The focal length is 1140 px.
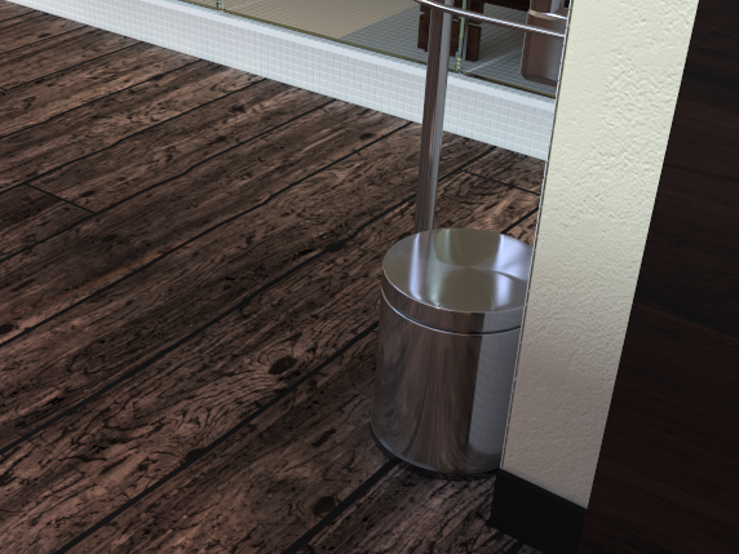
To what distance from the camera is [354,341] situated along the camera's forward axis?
1817 mm

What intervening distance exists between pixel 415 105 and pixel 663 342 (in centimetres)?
186

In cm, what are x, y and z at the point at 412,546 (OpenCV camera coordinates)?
(5, 34, 145)

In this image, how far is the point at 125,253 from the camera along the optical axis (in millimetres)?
2019

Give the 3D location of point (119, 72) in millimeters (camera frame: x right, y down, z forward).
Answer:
(-616, -503, 2771)

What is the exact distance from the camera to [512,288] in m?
1.43

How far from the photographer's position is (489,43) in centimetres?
239

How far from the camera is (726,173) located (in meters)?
0.65

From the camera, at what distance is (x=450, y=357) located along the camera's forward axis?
1425 millimetres

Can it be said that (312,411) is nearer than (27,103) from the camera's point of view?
Yes

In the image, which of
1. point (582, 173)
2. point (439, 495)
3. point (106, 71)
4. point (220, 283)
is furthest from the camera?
point (106, 71)

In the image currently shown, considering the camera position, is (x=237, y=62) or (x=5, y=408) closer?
(x=5, y=408)

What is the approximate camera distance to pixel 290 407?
167 cm

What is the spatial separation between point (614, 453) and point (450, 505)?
74 cm

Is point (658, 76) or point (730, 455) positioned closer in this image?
point (730, 455)

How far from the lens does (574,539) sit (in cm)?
141

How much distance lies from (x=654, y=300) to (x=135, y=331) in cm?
123

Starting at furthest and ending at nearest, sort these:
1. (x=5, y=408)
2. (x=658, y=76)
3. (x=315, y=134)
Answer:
(x=315, y=134)
(x=5, y=408)
(x=658, y=76)

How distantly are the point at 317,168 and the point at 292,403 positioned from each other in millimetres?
780

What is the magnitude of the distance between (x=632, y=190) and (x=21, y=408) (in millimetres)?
954

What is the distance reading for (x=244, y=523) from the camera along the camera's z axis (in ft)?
4.82

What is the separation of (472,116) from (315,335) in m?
0.83

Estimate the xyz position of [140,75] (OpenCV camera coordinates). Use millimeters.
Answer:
(-562, -494, 2759)
